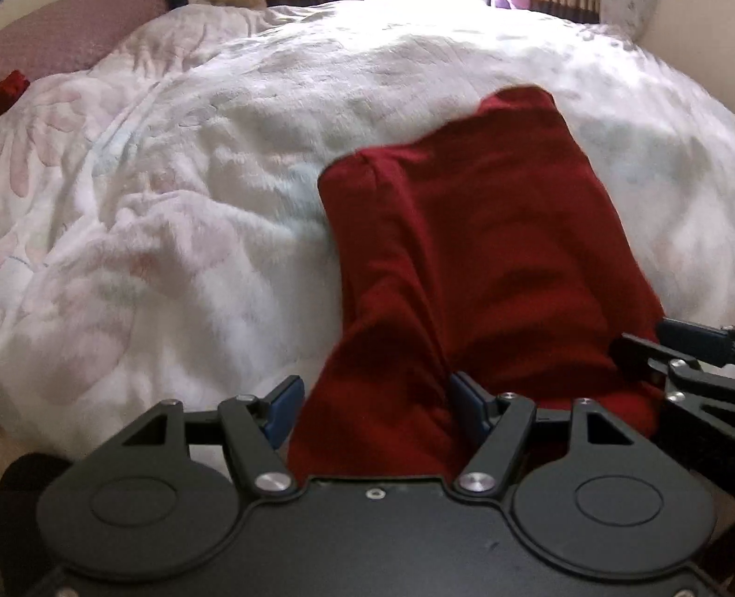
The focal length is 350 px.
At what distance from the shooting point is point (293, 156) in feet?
0.99

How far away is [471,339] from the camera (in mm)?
158

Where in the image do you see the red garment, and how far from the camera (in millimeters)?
(486,256), 182 millimeters

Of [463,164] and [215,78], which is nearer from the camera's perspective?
[463,164]

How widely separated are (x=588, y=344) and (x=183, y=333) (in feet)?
0.67

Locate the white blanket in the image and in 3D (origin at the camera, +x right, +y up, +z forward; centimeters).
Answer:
(183,205), at (-14.7, 7.4, 24.6)

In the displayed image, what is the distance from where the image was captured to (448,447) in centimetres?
12.5

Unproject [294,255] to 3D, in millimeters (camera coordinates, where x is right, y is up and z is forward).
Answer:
(-45, 27, 213)

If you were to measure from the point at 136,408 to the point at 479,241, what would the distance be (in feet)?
0.67

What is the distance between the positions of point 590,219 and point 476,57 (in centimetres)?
42.4

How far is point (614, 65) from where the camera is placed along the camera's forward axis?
474mm

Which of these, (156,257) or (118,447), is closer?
(118,447)

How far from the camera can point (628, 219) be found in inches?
8.34

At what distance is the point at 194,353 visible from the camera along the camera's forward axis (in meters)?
0.16

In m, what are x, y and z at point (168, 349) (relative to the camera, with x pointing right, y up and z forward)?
(-0.103, -0.026, 0.160)

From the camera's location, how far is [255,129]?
0.35 meters

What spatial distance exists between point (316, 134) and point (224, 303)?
0.22 m

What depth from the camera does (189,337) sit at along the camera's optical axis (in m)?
0.16

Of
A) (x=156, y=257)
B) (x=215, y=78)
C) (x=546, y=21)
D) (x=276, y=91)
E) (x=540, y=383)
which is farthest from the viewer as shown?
(x=546, y=21)
